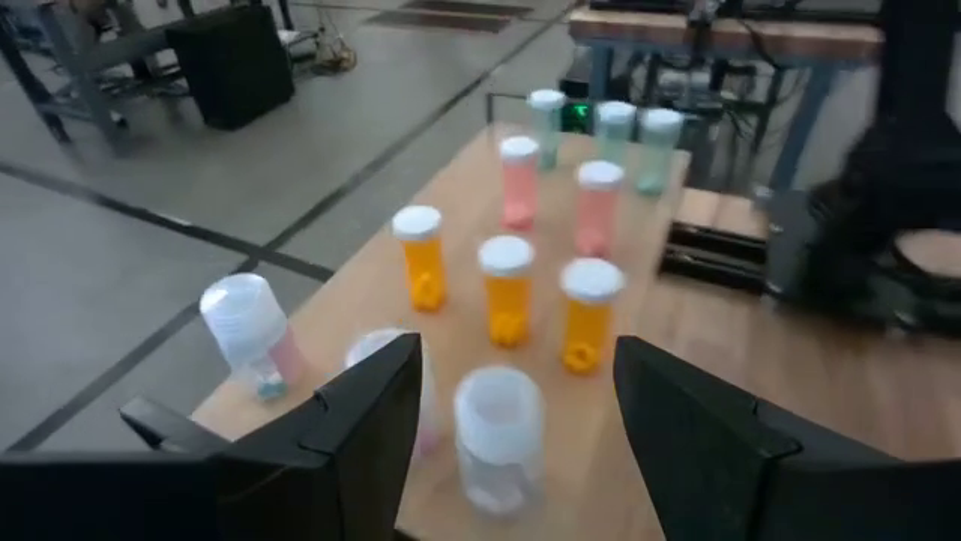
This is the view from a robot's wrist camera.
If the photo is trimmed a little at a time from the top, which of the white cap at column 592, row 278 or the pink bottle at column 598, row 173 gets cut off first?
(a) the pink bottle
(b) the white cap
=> a
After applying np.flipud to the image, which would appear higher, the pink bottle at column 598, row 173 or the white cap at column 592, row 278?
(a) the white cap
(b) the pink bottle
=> a
